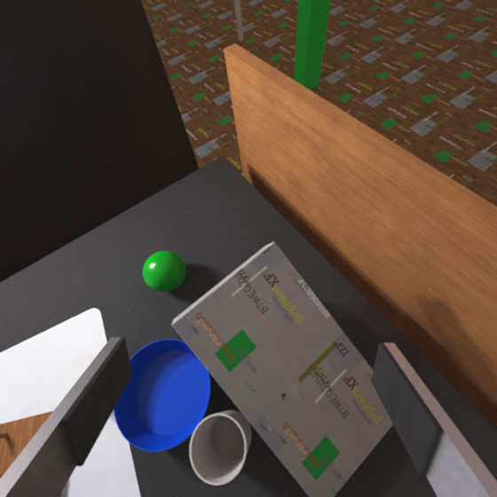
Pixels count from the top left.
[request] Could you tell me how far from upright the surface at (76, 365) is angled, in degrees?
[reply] 90
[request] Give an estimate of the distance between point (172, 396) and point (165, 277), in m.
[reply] 0.140
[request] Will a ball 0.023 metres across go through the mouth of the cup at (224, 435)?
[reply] Yes
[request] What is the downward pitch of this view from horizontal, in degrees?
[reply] 61
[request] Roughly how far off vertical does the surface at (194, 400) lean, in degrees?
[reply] 90
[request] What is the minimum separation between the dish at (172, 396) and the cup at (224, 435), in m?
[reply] 0.006
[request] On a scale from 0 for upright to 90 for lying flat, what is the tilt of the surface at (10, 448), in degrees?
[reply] 90
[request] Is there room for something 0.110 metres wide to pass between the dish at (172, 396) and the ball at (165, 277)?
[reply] No
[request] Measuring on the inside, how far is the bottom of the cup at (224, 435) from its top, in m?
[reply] 0.070
